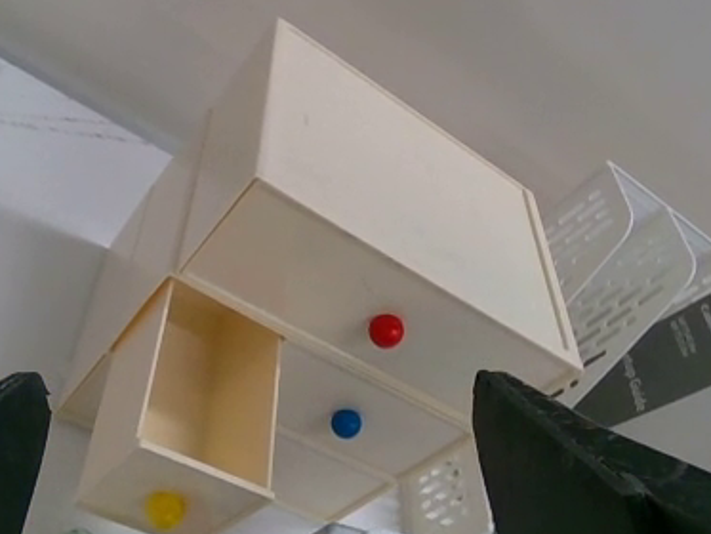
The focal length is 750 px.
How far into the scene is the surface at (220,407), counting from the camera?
About 434 millimeters from the camera.
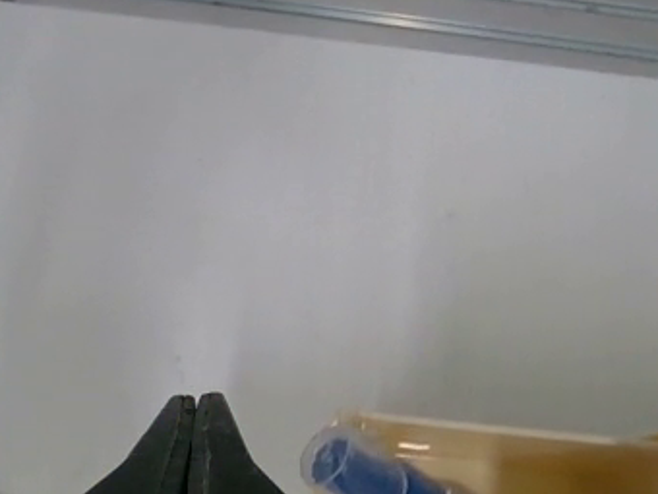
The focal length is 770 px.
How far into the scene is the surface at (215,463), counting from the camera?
About 103 millimeters from the camera.
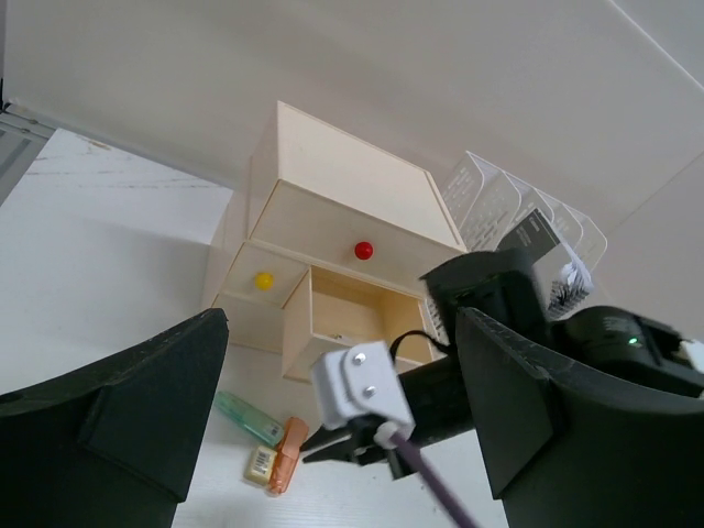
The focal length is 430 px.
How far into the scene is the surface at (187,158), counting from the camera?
About 720 millimeters from the camera.
